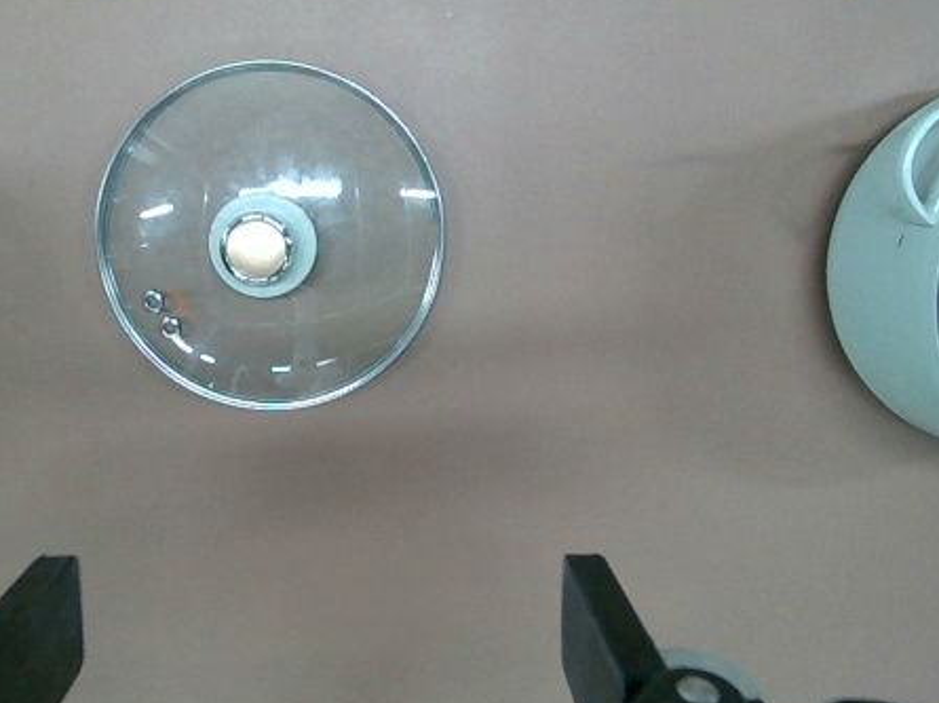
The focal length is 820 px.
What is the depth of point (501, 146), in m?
0.557
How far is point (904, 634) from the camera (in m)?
0.595
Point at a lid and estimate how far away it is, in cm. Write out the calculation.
Position in the image: (328, 319)
Opposite edges: (147, 112), (394, 360)
Apparent size = √((394 - 147)² + (360 - 112)²) = 350 px
Real size ≈ 24.0 cm
Depth = focal length · real size / apparent size = 820 · 24.0 / 350 = 56.2 cm
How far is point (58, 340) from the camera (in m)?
0.576
